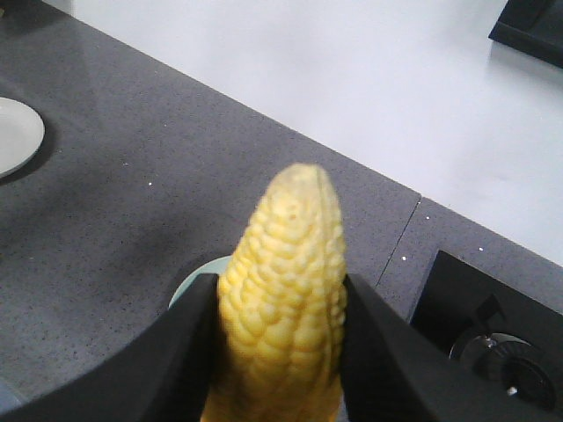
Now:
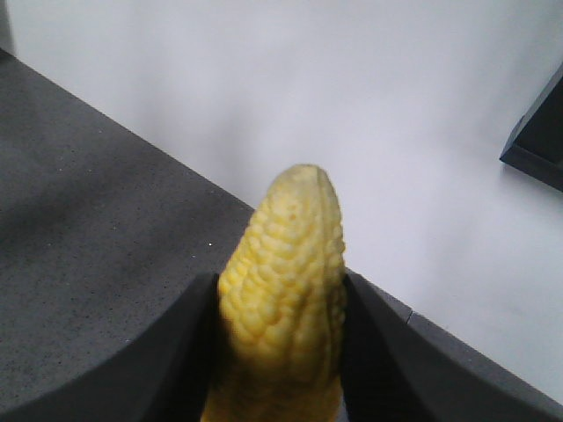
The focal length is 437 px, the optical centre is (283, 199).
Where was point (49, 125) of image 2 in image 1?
[112, 68]
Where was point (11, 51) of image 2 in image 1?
[68, 11]
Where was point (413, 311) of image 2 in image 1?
[422, 196]
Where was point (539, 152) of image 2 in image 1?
[515, 25]
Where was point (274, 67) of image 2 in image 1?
out of view
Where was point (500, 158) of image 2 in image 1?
[489, 36]
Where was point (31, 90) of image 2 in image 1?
[90, 42]
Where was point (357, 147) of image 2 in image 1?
[379, 57]
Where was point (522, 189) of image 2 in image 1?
[504, 73]
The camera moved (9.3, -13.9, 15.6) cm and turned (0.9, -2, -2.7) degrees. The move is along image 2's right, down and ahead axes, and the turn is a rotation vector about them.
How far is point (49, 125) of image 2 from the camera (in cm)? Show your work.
Match in image 1: (112, 68)
Lens distortion: small
Without the rotation = (112, 68) rotated by (-0.9, 2, 2.7) degrees = (136, 70)
Shift in x = 136 - 49 = 87 px
Pixels from centre = 136 - 283 = -147 px
Depth = (focal length * move right - pixels from centre * move ahead) / shift = (437 * 9.3 - (-147) * 15.6) / 87 = (4064.1 - (-2293.2)) / 87 = 6357.3 / 87 = 73.1 cm
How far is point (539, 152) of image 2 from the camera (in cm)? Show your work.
Match in image 1: (515, 25)
Lens distortion: small
Without the rotation = (515, 25) rotated by (-0.9, 2, 2.7) degrees = (541, 41)
Shift in y = 41 - 152 = -111 px
Pixels from centre = 41 - 199 = -158 px
Depth = (focal length * move down - pixels from centre * move ahead) / shift = (437 * (-13.9) - (-158) * 15.6) / (-111) = (-6074.3 - (-2464.8)) / (-111) = -3609.5 / (-111) = 32.5 cm
